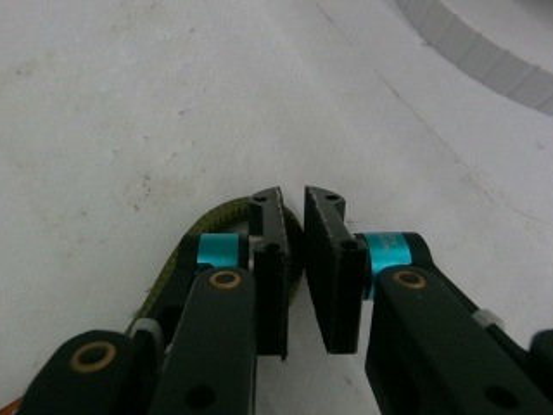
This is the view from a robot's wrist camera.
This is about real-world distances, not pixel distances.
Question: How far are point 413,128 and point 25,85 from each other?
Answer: 13.4 centimetres

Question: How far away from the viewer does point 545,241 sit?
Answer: 11.3 centimetres

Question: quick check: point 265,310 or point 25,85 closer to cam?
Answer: Point 265,310

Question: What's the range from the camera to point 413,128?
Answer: 12.5 centimetres

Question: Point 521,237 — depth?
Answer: 11.3 centimetres

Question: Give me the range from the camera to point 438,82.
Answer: 13.2 centimetres

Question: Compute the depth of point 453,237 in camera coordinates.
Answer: 11.2 centimetres

